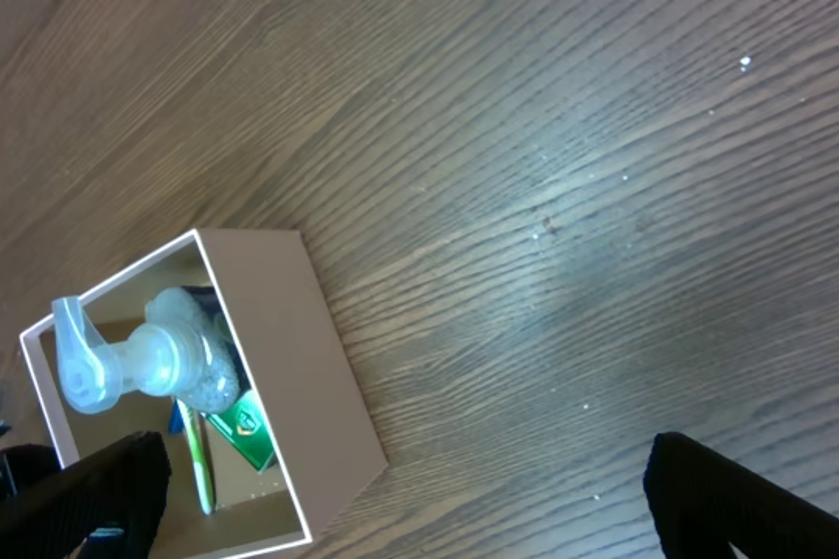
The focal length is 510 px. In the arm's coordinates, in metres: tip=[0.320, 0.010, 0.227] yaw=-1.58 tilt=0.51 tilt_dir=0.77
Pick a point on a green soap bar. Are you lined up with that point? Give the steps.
Green soap bar: pixel (240, 421)
Spot straight below the gripper: (540, 308)
Error right in the image ≈ -0.212 m
Error up in the image ≈ -0.094 m
Image right, in the arm's axes = (cos(yaw), sin(yaw)) = (cos(-1.58), sin(-1.58)) = (-0.009, -1.000)
Image up, in the arm's axes = (-sin(yaw), cos(yaw)) = (1.000, -0.009)
Move = error right × image right + error up × image up = -0.212 × (-0.009, -1.000) + (-0.094) × (1.000, -0.009) = (-0.092, 0.213) m
Target = tip + move = (0.320, 0.010) + (-0.092, 0.213) = (0.228, 0.223) m
Length of the move = √((-0.092)² + 0.213²) = 0.232 m
Lined up (within 0.02 m)? 0.232 ≥ 0.02, so no
